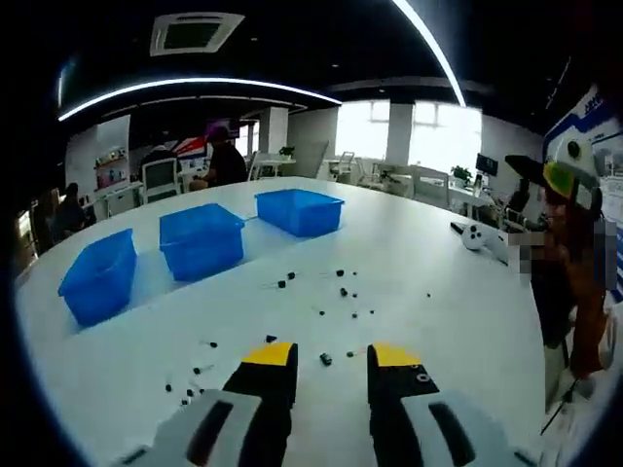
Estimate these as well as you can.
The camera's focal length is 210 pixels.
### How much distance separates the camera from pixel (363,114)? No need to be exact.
422 centimeters

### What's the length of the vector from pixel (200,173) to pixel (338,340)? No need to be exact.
299 centimeters

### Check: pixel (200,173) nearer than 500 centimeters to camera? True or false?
true

